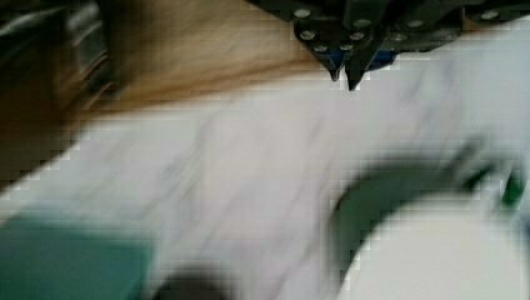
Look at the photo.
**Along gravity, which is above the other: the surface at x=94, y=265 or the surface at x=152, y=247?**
the surface at x=94, y=265

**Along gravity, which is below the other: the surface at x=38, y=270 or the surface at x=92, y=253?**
the surface at x=92, y=253

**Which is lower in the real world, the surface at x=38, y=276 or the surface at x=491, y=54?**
the surface at x=491, y=54

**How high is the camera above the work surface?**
10.8 inches

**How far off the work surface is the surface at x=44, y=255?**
1.0 inches

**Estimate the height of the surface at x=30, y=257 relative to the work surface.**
1.1 inches

